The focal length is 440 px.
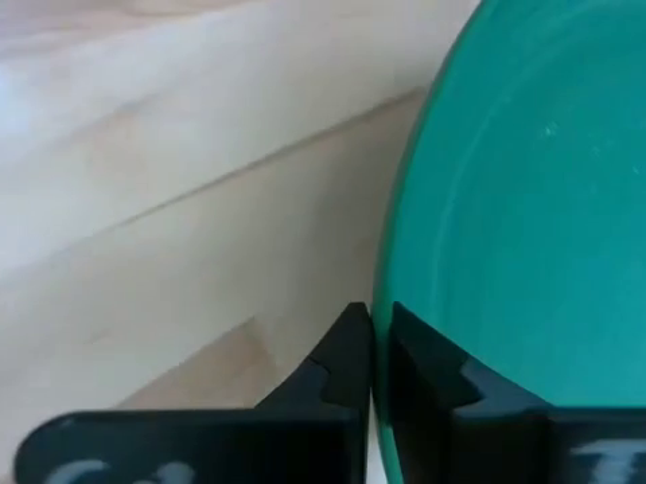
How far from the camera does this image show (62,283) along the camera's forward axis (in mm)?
111

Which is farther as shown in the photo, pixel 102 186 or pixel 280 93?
pixel 280 93

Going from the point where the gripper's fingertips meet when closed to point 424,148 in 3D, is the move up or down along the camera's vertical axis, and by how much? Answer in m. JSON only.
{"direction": "up", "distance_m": 0.043}

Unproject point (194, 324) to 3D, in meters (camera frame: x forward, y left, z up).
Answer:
(0.130, 0.038, -0.025)

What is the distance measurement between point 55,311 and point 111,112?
53 millimetres

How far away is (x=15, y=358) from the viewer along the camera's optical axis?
0.11m

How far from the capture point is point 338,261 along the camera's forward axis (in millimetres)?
157

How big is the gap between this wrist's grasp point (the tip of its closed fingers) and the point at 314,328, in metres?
0.05

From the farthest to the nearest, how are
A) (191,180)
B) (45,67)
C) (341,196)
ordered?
(341,196) → (191,180) → (45,67)

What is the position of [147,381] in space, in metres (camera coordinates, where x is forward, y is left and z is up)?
(0.124, 0.050, -0.039)

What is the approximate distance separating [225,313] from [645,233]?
145 mm

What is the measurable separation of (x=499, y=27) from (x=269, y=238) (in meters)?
0.09

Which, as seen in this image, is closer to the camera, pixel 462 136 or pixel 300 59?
pixel 462 136

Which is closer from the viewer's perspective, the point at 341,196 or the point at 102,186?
the point at 102,186

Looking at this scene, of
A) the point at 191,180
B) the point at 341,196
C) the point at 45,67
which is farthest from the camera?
the point at 341,196

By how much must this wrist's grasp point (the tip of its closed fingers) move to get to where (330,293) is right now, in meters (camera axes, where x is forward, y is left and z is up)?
(0.047, 0.010, 0.002)

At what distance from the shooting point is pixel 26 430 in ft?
0.35

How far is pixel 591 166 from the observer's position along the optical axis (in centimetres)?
13.5

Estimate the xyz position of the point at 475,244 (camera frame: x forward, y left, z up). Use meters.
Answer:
(0.125, -0.044, -0.001)

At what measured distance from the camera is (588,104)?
0.428ft

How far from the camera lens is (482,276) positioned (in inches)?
5.04

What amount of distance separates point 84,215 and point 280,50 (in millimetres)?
77

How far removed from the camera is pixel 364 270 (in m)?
0.16

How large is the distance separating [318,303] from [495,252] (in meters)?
0.06

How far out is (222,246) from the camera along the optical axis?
133 mm

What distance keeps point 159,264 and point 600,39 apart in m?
0.14

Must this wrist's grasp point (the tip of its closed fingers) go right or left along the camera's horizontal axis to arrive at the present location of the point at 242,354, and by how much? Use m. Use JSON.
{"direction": "left", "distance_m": 0.038}
